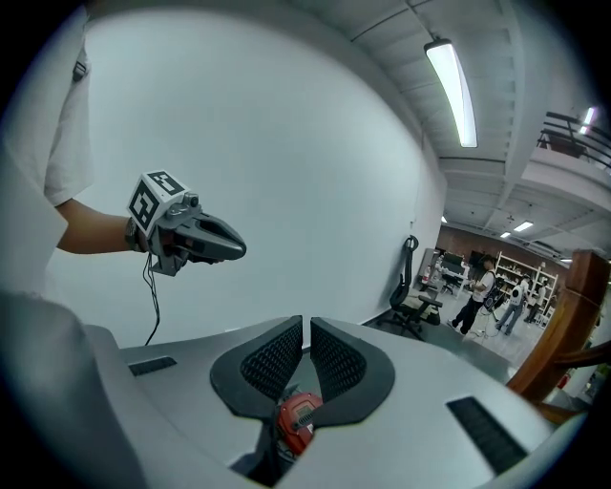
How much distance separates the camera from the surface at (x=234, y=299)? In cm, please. 64.8 cm
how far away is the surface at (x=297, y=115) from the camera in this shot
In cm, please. 54.2 cm
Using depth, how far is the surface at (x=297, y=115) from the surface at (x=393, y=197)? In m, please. 0.989 m
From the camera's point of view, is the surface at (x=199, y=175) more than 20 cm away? Yes
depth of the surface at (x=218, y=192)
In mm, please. 493 mm
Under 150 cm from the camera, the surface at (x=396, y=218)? Yes
